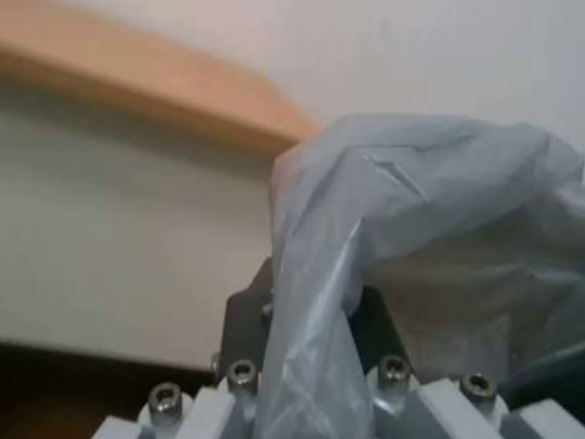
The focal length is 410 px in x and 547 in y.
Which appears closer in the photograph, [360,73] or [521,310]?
[521,310]

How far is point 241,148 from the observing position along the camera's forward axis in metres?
0.27

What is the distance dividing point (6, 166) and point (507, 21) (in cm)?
72.0

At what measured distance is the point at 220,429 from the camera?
0.270ft

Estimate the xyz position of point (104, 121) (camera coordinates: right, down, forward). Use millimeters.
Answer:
(-122, -48, 260)

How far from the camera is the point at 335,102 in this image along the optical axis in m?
0.65

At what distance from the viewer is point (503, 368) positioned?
0.524ft

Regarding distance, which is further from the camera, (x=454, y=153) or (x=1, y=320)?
(x=1, y=320)

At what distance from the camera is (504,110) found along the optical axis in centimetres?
73.6

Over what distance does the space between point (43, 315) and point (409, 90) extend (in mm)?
577

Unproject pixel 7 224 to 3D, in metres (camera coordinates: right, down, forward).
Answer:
(-0.192, 0.002, 0.261)

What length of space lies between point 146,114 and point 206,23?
0.35 m

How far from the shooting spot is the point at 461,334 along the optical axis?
0.16 m

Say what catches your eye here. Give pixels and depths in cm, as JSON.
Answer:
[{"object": "garbage bag", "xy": [434, 198], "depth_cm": 12.1}]

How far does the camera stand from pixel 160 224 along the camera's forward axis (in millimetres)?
290

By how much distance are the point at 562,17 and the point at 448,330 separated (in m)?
0.73

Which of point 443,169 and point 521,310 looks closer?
point 443,169

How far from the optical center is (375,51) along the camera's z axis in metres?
0.64
